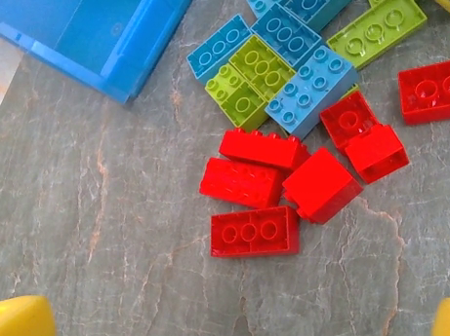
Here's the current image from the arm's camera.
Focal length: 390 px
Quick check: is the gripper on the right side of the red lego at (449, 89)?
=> No
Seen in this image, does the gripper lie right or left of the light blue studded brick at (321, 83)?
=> Left
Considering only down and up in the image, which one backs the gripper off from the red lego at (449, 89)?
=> Down
